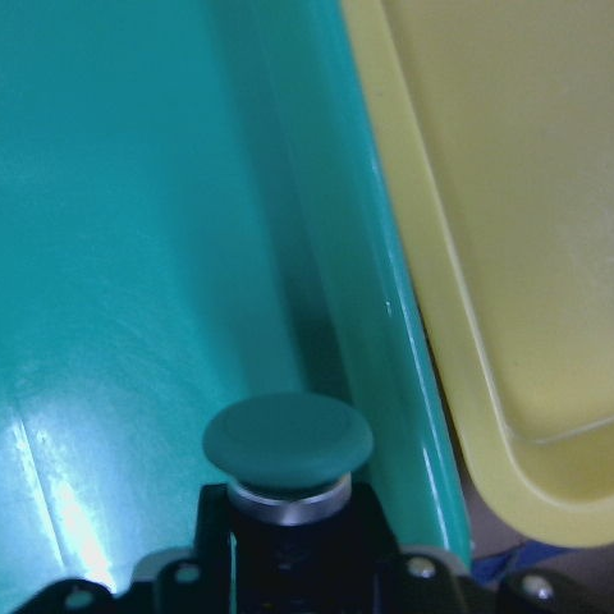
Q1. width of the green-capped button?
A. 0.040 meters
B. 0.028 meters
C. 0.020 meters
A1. A

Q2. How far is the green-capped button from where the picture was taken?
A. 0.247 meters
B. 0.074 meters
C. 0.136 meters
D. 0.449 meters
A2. C

